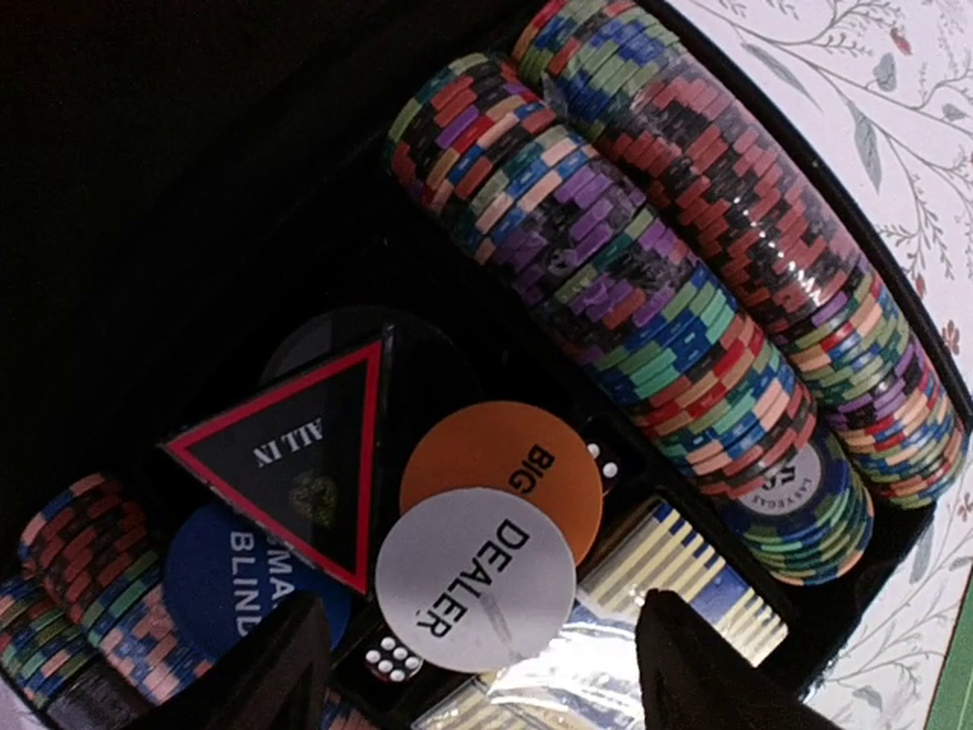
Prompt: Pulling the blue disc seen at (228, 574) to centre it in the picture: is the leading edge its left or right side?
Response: right

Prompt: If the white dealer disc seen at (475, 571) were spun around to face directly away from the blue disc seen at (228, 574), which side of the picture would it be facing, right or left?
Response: right

